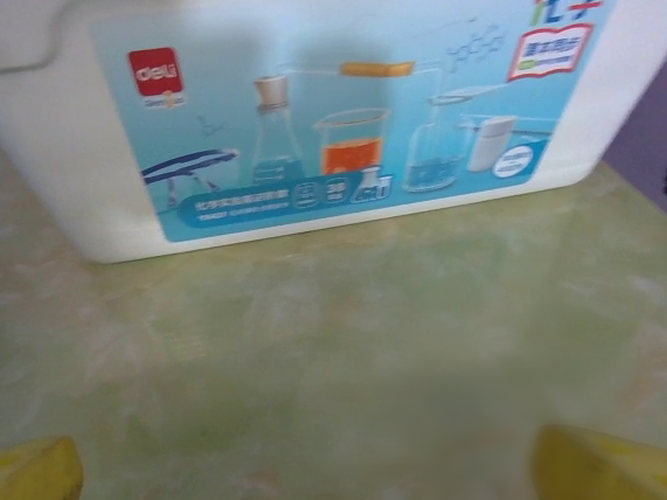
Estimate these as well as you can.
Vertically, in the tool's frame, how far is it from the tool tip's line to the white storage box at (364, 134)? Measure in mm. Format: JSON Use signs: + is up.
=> {"up_mm": 46}
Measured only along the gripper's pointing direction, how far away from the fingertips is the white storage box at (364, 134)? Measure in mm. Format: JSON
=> {"answer_mm": 124}
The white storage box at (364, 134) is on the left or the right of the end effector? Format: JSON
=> {"answer": "right"}
